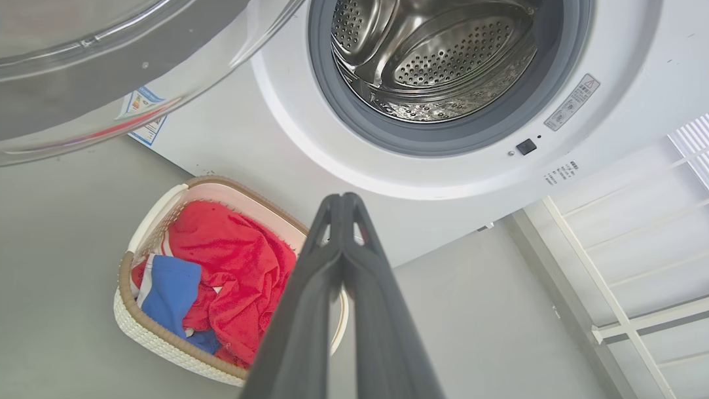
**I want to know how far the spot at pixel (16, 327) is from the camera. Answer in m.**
0.373 m

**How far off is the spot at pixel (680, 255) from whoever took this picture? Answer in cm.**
134.5 cm

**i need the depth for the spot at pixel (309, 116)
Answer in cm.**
49.2 cm

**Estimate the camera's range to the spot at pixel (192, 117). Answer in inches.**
19.7 in

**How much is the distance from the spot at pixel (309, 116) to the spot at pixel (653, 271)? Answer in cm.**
175.8 cm

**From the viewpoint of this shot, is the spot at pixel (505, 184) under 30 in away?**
yes

